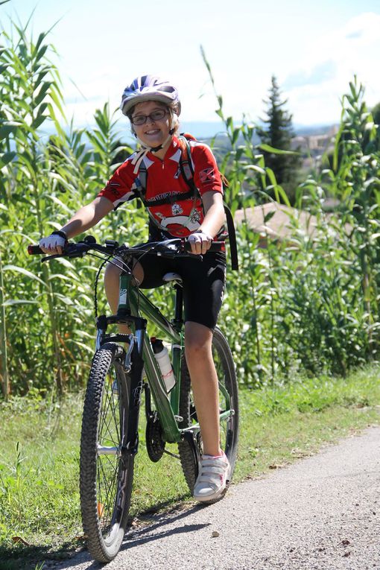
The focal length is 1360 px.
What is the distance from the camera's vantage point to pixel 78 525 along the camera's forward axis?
21.4 feet

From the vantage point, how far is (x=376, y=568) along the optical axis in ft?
17.1

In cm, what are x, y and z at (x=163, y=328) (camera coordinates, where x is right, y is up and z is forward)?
(-13, -22, 690)

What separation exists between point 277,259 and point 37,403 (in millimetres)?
3611

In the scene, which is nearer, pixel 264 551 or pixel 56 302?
pixel 264 551

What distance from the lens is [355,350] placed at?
13.6 m

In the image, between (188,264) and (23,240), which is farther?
(23,240)

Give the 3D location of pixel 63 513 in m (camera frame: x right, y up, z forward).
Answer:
(-0.62, -1.12, 6.69)

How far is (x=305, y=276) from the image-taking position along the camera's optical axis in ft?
44.7

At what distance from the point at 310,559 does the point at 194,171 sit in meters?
2.22

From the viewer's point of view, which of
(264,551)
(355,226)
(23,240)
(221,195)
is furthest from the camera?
(355,226)

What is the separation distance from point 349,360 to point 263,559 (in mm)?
8158

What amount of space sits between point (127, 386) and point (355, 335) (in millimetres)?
7655

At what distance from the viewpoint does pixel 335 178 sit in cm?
1377

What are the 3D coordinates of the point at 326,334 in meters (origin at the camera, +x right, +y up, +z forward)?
(1.34, -0.49, 13.33)

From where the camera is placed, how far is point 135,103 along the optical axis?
21.6ft

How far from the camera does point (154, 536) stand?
6.29 metres

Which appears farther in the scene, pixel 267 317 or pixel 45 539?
pixel 267 317

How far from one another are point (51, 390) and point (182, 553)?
19.8 feet

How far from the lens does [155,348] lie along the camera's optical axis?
6.60 metres

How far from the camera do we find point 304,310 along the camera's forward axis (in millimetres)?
13234

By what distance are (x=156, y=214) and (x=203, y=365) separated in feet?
3.08

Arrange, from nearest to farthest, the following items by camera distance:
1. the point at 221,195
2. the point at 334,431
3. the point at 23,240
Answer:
1. the point at 221,195
2. the point at 334,431
3. the point at 23,240
